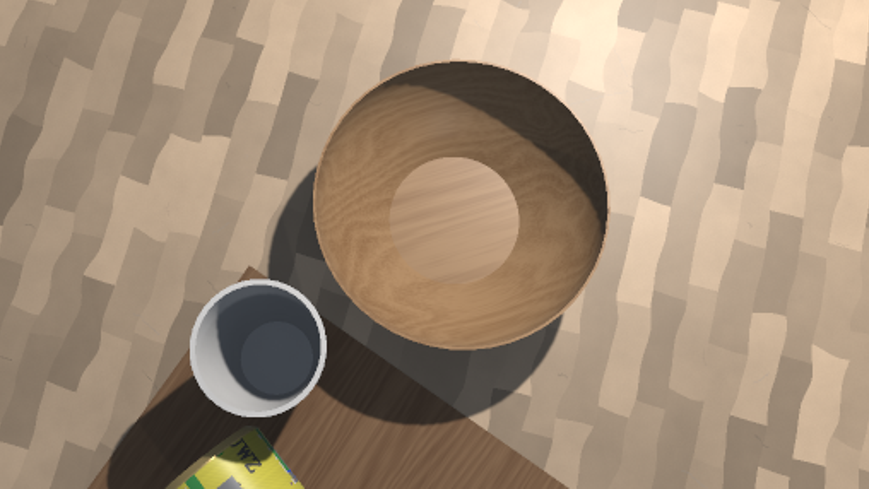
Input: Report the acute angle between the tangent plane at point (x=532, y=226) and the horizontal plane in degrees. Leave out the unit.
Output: 39
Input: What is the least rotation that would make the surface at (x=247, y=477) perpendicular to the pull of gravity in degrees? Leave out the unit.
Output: 32
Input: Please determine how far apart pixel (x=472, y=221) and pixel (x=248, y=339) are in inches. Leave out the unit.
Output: 6.4
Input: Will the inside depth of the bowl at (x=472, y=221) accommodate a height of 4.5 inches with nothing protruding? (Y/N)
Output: N.
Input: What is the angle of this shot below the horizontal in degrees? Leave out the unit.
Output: 80
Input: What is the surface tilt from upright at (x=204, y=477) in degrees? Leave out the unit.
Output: 87
